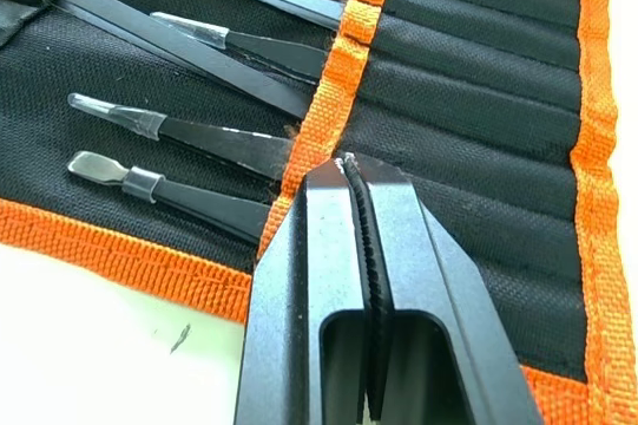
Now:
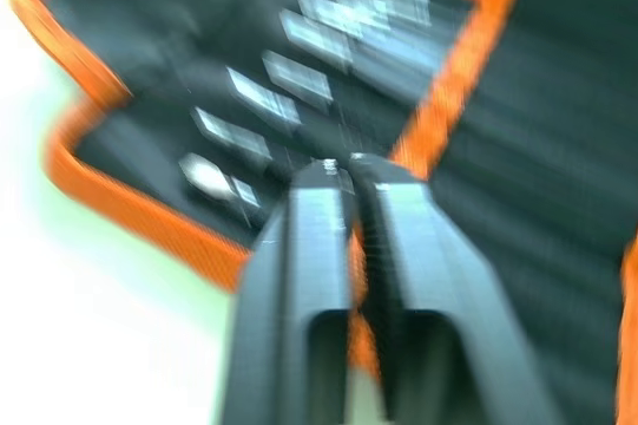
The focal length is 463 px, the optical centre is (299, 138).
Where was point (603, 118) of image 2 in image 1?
[554, 21]
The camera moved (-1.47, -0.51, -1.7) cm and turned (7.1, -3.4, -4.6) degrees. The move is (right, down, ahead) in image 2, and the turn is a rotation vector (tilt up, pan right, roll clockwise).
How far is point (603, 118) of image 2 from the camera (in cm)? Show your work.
Match in image 1: (554, 21)
Lens distortion: small
With the camera's turn undone = (554, 21) rotated by (-7.1, 3.4, 4.6) degrees = (592, 99)
Disparity in y = 99 - 118 = -19 px
Pixels from centre = 99 - 138 = -39 px
Depth = (focal length * move down - pixels from centre * move ahead) / disparity = (463 * (-0.51) - (-39) * (-1.7)) / (-19) = (-236.13 - 66.3) / (-19) = -302.43 / (-19) = 15.9 cm
